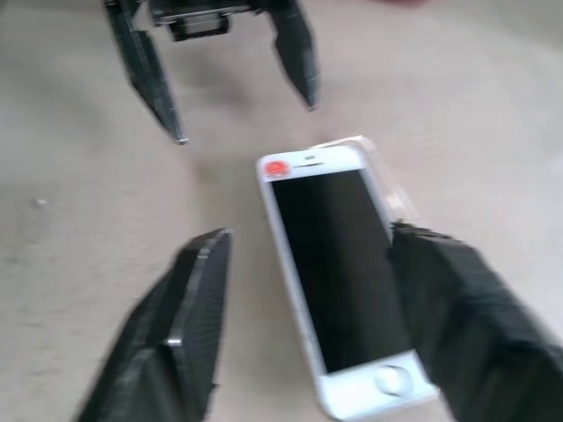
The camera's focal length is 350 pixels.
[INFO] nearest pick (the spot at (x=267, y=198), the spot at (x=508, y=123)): spot at (x=267, y=198)
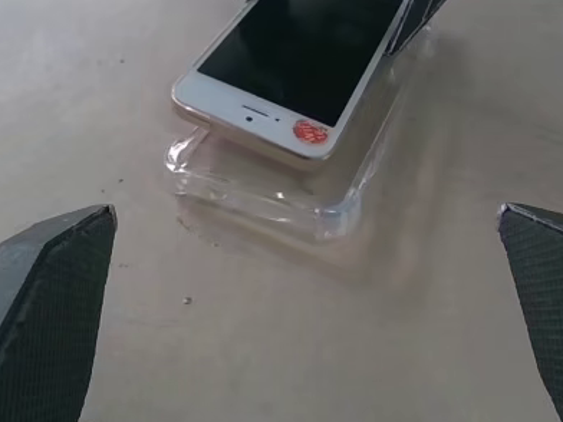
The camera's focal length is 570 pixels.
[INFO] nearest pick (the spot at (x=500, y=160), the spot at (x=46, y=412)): spot at (x=46, y=412)
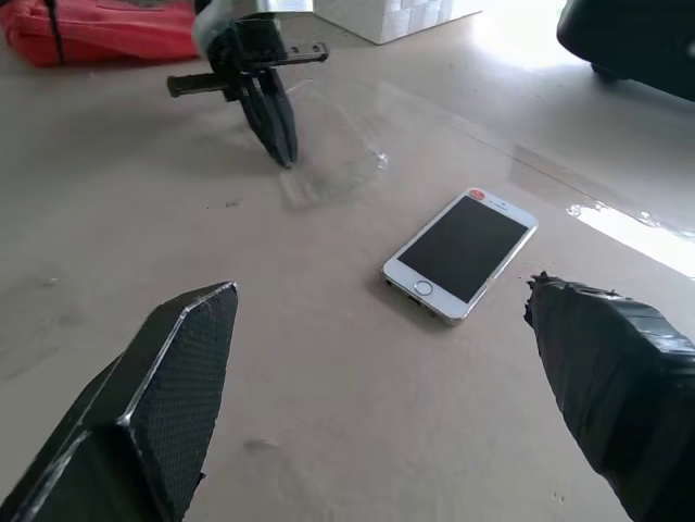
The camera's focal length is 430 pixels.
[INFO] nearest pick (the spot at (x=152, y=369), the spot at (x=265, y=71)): spot at (x=152, y=369)
